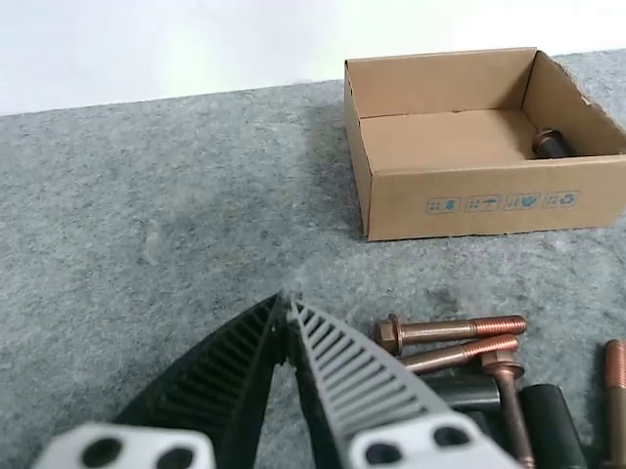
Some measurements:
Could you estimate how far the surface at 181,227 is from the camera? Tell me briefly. Depth: 29.1 cm.
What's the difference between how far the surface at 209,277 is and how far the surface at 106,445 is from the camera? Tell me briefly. Looks like 18.6 cm.
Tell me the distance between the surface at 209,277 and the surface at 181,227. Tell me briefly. It comes to 5.2 cm.
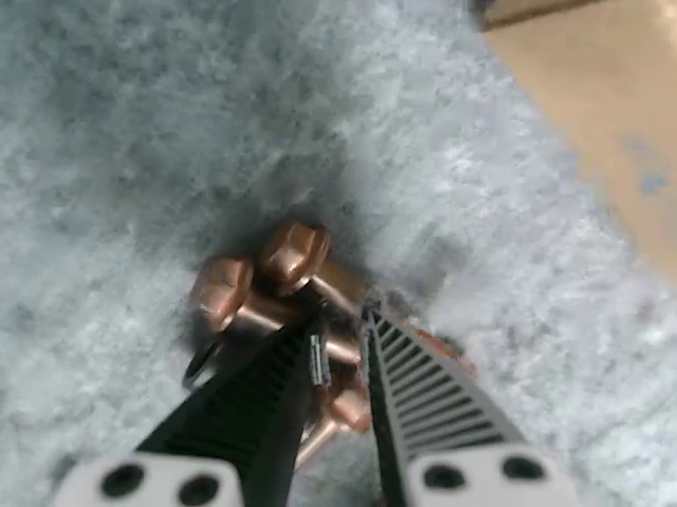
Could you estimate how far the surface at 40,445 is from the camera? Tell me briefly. Depth: 12.3 cm.
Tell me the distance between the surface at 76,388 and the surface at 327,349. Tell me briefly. It comes to 6.4 cm.
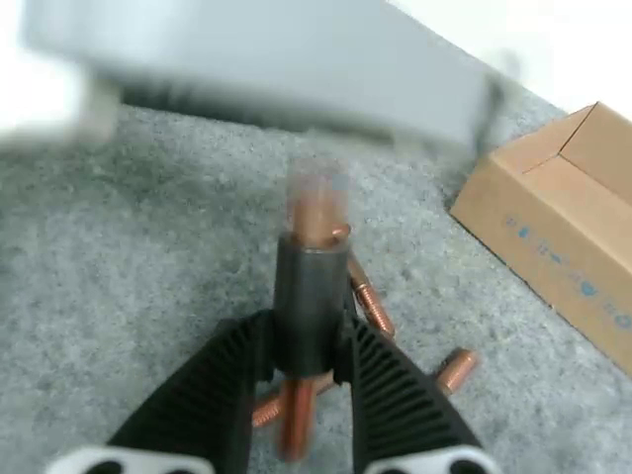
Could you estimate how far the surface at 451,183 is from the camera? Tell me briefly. Depth: 31.6 cm.
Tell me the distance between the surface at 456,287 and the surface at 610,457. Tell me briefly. It comes to 10.5 cm.
